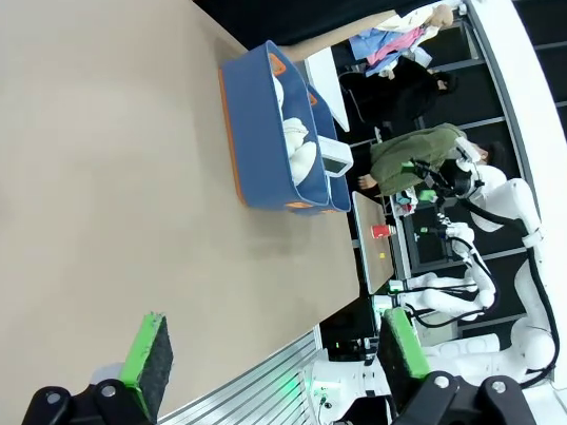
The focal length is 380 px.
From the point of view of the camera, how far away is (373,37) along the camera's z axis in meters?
2.251

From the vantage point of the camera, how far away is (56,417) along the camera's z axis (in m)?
0.076

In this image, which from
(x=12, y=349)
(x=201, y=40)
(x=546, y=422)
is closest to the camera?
(x=12, y=349)

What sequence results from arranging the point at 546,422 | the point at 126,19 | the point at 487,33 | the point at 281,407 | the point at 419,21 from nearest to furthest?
the point at 126,19, the point at 281,407, the point at 419,21, the point at 546,422, the point at 487,33

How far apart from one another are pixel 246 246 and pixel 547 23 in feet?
16.614

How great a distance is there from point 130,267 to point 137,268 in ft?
0.038

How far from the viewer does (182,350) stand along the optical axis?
0.428 metres

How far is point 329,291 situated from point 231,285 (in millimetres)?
513

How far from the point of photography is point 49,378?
244mm

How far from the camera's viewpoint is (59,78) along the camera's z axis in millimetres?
321

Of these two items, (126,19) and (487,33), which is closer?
(126,19)

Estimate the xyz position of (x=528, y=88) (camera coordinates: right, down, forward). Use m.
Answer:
(2.910, -1.480, 3.724)

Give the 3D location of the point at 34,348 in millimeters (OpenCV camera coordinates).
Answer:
(-195, 106, 242)

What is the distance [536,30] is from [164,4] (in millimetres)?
4949

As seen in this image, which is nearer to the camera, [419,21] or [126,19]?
[126,19]

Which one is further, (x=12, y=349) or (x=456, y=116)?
(x=456, y=116)

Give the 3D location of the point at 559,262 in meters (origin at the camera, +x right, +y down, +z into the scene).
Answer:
(3.116, 0.535, 3.509)

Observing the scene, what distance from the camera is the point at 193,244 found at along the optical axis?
502 mm

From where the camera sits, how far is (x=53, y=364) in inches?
10.01

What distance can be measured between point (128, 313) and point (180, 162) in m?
0.221

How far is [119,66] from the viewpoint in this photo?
40.9 centimetres

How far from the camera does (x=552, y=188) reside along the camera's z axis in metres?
3.585

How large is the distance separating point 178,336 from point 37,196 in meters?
0.228
